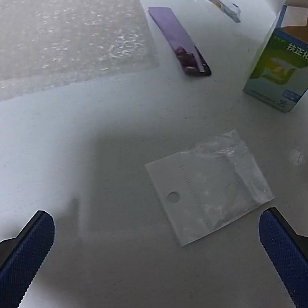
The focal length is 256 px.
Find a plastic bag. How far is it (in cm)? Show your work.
Pixel: (209, 184)
Opposite edges: (193, 147), (228, 224)
Size in the image = √((228 - 193)² + (224 - 147)²) = 85 px
Physical size ≈ 6.0 cm
Distance = focal length × physical size / size in the image = 256 × 6.0 / 85 = 18.1 cm
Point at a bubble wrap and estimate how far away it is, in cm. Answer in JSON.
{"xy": [66, 25], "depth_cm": 23.2}
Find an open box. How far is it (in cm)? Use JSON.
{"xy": [290, 58], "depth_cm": 16.3}
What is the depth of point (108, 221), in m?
0.15
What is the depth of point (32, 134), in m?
0.17
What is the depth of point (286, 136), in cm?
19.9
